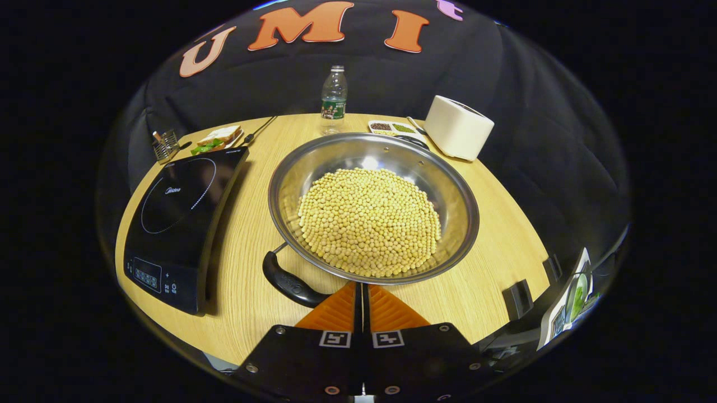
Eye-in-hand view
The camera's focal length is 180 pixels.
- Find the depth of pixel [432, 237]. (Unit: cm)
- Somewhere near 22.1 centimeters.
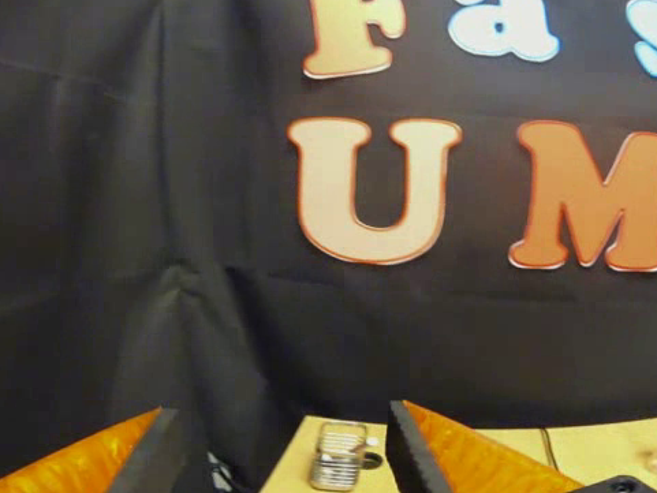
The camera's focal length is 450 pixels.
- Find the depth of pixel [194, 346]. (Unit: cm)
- Somewhere near 90.7 centimeters.
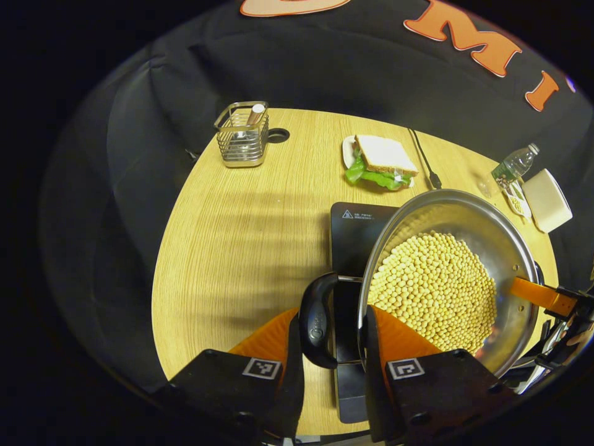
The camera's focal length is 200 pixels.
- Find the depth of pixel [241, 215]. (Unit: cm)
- Somewhere near 28.7 centimeters.
